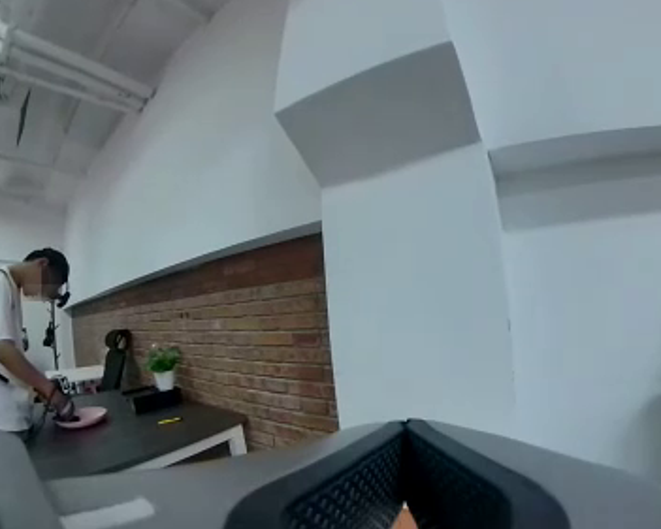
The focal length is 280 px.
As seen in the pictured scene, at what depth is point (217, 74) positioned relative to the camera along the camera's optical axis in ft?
4.371

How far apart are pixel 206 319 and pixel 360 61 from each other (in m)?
1.256

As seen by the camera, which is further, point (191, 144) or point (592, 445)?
point (191, 144)

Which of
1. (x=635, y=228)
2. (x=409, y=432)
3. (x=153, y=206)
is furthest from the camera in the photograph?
(x=153, y=206)

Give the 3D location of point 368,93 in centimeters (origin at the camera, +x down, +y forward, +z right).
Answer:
(-34.2, 52.3, 6.0)

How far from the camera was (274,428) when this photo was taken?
1.064 meters

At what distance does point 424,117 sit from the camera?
0.513m

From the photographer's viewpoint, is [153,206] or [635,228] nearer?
[635,228]

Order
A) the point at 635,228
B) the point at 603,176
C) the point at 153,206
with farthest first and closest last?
the point at 153,206, the point at 603,176, the point at 635,228

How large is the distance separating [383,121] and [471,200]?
24.6 centimetres

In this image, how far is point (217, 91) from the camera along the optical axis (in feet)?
4.230

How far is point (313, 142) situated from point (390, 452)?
0.668m

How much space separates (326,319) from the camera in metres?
0.936

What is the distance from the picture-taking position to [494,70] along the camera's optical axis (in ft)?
1.670

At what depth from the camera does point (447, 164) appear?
0.537 meters

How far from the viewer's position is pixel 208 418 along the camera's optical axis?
1195 millimetres

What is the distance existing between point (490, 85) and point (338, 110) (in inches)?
13.57

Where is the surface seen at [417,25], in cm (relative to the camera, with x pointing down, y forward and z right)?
(-46.2, 44.1, 13.5)

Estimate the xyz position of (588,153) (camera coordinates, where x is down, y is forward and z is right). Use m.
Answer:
(-0.272, 0.450, 0.561)

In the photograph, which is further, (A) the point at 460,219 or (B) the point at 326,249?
(B) the point at 326,249

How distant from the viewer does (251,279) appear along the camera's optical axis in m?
1.173

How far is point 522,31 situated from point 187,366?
1.907 metres

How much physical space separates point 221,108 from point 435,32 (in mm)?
1091
